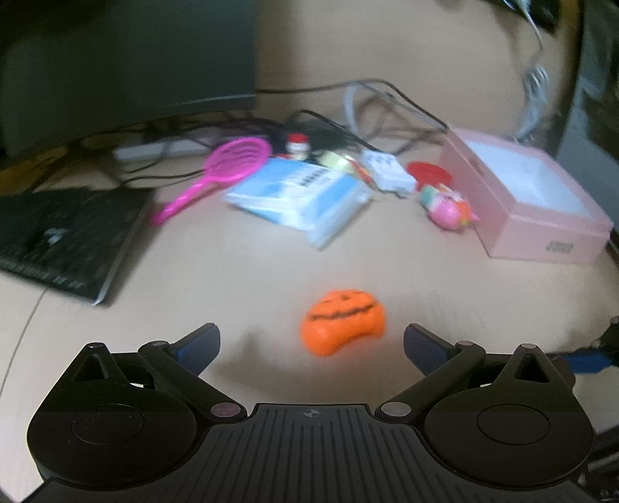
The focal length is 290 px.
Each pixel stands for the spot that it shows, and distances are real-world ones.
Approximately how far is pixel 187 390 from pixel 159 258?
16.7 centimetres

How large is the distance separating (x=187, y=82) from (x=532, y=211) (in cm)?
37.6

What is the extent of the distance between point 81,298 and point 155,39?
0.278 metres

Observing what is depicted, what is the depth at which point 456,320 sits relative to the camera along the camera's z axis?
17.5 cm

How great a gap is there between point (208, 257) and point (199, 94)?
0.654 ft

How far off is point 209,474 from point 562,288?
0.946 ft

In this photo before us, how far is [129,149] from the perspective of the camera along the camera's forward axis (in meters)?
0.336

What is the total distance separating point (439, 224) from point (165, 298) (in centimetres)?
23.3

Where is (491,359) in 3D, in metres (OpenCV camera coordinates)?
(0.059, 0.033, 0.083)

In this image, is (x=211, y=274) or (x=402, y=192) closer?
(x=211, y=274)

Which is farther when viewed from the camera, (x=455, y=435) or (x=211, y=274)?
(x=211, y=274)

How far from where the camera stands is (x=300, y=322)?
171 millimetres

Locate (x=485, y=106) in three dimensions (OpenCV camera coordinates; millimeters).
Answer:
(307, -288, 415)

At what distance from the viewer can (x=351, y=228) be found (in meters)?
0.239

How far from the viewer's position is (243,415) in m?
0.061

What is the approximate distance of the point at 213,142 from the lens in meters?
0.354

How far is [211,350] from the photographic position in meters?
0.115

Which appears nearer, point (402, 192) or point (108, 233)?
point (108, 233)

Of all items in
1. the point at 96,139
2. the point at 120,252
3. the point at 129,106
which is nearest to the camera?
the point at 120,252

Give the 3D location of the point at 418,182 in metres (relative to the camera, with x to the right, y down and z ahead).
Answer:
(0.112, -0.089, 0.302)

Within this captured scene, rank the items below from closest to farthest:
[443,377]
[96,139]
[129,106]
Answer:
1. [443,377]
2. [129,106]
3. [96,139]

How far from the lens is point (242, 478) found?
0.041 metres

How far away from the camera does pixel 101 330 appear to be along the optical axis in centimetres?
15.3
